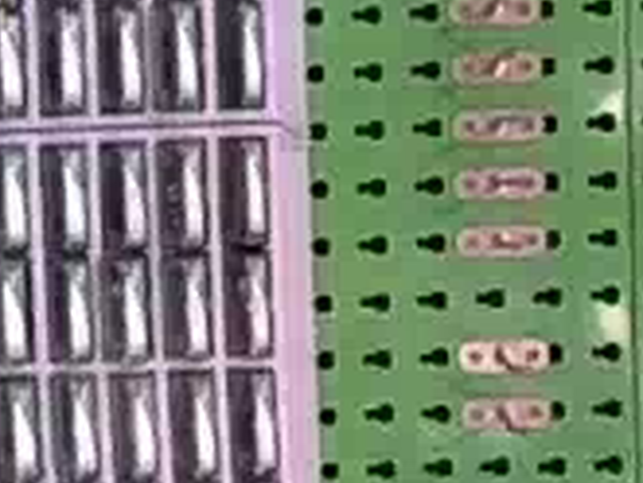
What's the spatial distance between the surface at (539, 29) and the surface at (37, 114)? 407 millimeters or so.
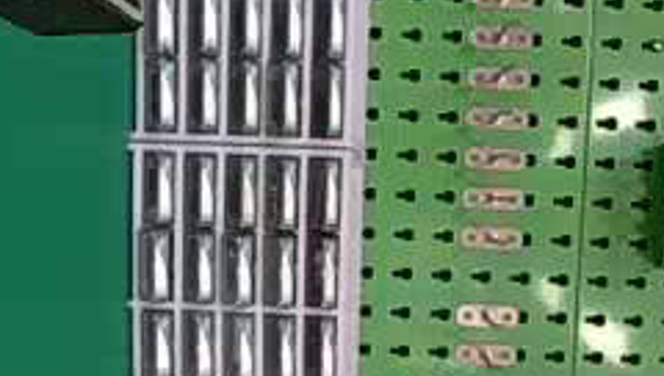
What's the spatial distance between the surface at (219, 203) and the surface at (349, 189)? 133 millimeters or so.
